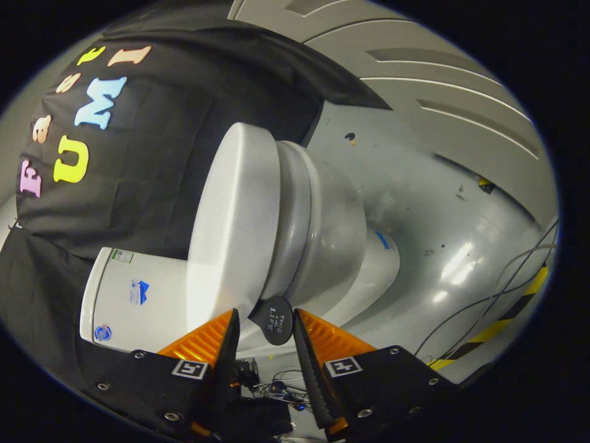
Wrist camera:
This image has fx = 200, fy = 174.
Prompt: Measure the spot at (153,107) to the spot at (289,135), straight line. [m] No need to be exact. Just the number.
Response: 0.73

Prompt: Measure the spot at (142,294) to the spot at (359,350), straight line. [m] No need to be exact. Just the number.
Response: 0.47

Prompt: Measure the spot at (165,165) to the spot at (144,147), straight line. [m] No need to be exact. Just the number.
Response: 0.17

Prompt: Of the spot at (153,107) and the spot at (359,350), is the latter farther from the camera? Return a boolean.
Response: False

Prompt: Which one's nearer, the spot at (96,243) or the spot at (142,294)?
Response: spot at (142,294)

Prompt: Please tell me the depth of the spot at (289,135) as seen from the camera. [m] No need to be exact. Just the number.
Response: 0.98

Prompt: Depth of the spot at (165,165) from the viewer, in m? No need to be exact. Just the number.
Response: 0.81

